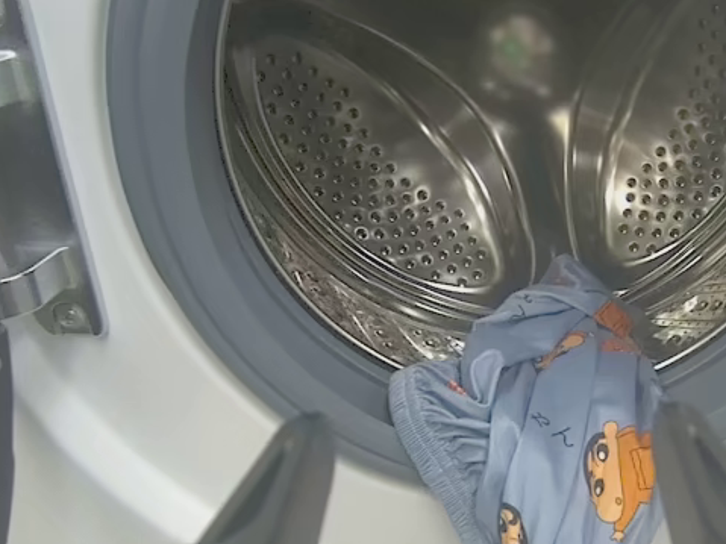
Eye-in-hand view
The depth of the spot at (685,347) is 36.0 centimetres.
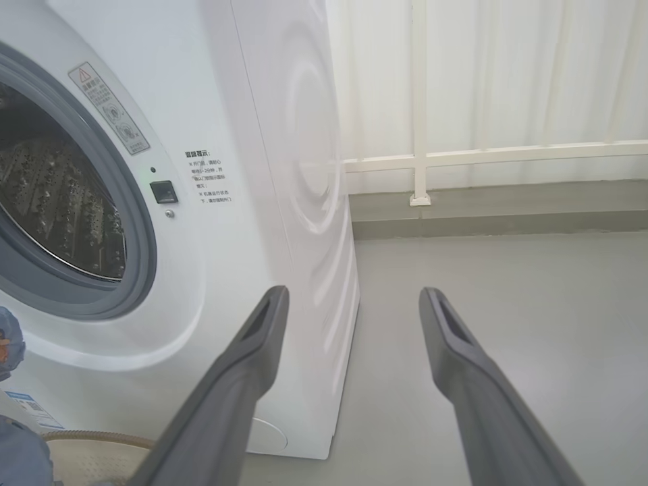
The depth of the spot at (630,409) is 48.3 centimetres.
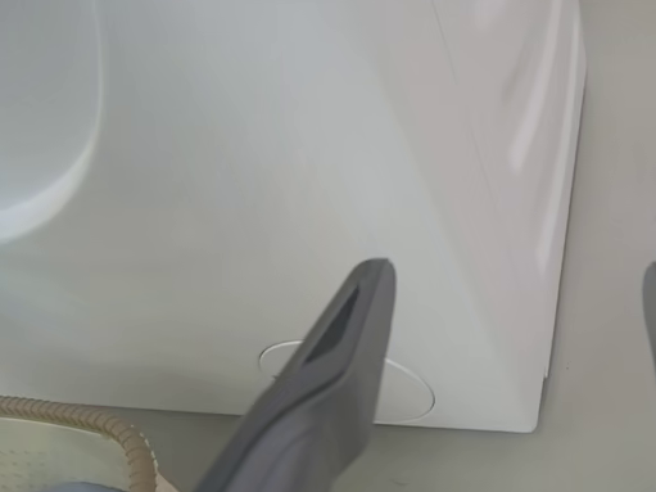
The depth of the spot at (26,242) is 37.1 centimetres.
